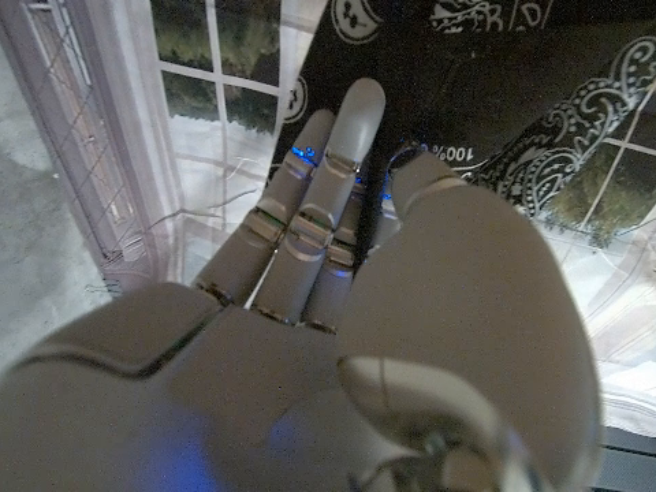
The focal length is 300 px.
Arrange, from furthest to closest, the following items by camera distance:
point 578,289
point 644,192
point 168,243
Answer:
point 168,243 → point 578,289 → point 644,192

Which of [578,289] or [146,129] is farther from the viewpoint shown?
[146,129]

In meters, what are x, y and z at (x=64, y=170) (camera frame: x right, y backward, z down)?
(-0.437, -0.553, -0.116)

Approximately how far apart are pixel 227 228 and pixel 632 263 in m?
0.648

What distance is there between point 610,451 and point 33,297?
236.5 centimetres

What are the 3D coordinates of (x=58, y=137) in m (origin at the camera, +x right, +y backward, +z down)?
(-0.417, -0.516, -0.155)

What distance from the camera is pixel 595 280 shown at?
43.1cm

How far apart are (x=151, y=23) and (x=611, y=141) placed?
1.991 ft

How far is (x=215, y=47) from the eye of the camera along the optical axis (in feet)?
1.394

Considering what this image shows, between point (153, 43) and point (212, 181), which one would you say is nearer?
point (153, 43)

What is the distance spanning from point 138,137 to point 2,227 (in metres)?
0.334

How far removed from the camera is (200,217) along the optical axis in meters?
0.585

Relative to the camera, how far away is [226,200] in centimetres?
54.9

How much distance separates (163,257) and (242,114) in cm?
34.7

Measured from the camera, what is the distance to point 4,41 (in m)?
0.449

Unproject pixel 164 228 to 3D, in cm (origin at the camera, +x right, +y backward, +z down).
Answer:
(-31.4, -62.2, -2.9)

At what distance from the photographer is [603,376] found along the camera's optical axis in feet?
1.846

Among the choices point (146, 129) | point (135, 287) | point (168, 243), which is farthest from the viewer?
point (135, 287)

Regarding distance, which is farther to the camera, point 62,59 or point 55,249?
point 55,249

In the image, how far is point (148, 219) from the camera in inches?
24.25

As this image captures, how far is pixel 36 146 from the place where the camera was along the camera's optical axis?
641mm

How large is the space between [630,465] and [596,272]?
5.857 ft

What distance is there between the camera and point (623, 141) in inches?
14.19
